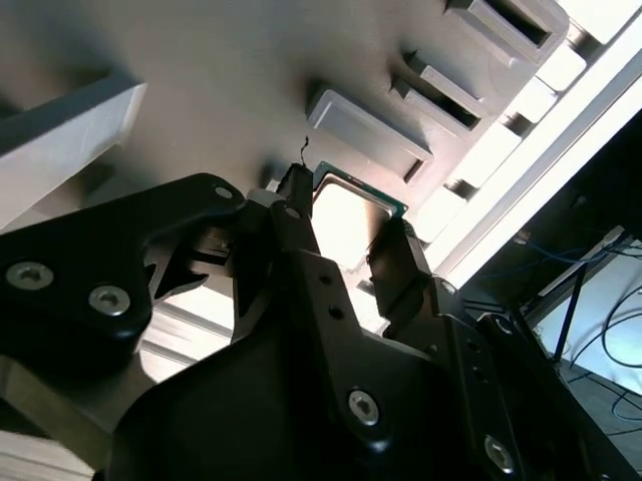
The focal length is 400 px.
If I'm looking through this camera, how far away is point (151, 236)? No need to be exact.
Its depth is about 8 centimeters.
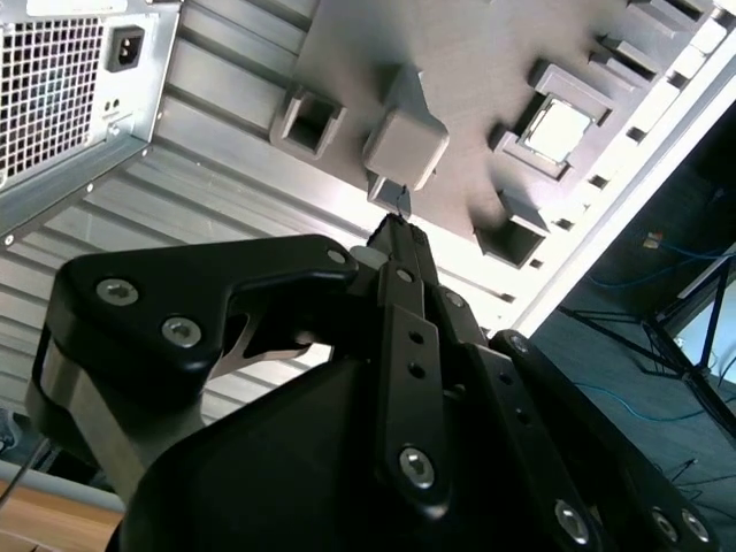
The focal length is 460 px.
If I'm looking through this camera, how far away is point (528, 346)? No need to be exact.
Its depth is about 12 centimeters.
